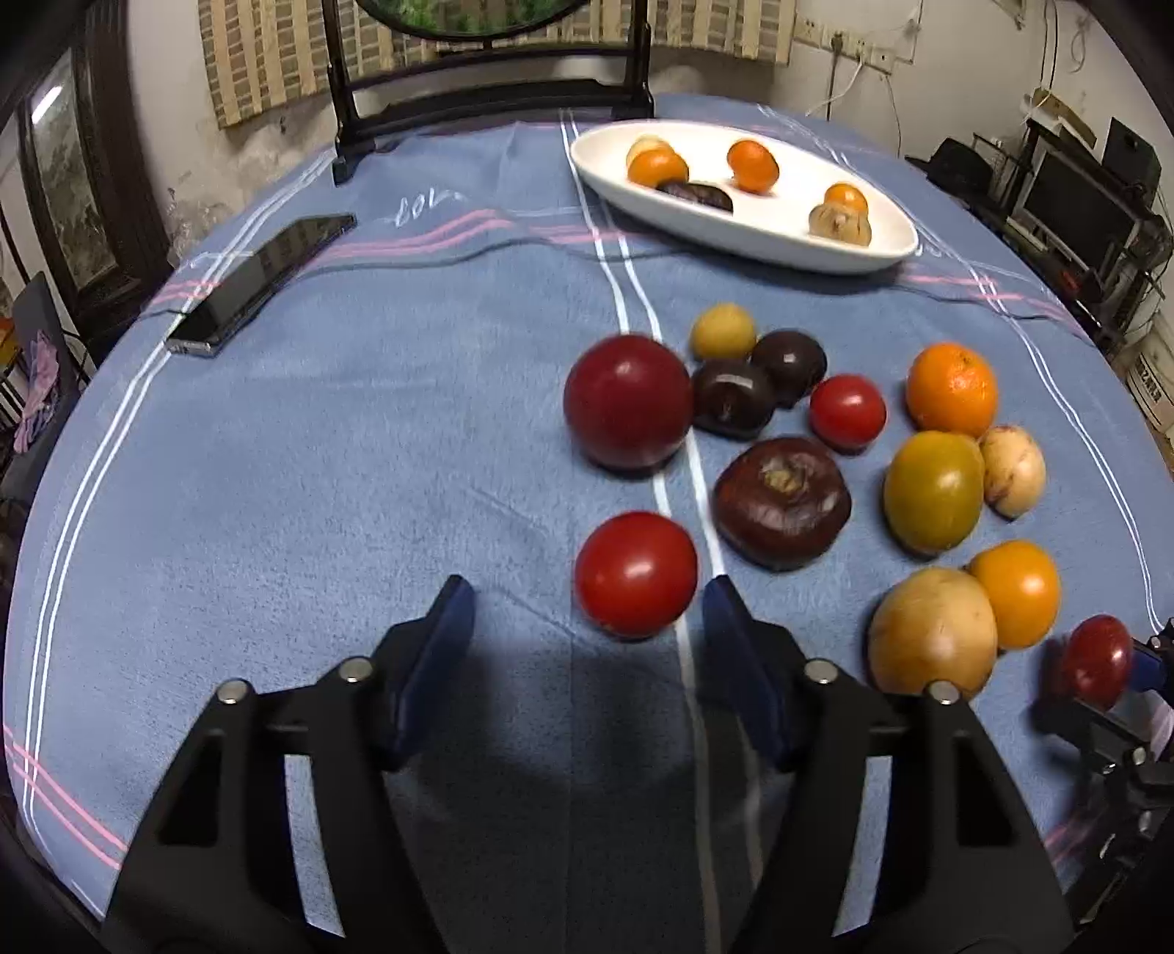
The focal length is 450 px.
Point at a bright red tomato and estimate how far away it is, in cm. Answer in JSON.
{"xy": [637, 564], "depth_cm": 10.1}
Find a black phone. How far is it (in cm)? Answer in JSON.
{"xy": [234, 303], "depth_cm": 20.8}
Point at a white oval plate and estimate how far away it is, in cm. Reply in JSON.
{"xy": [756, 236], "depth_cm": 19.0}
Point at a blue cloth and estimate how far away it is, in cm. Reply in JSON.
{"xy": [246, 511], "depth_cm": 13.4}
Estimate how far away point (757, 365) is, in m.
0.161
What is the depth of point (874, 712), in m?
0.061
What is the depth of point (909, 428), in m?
0.159
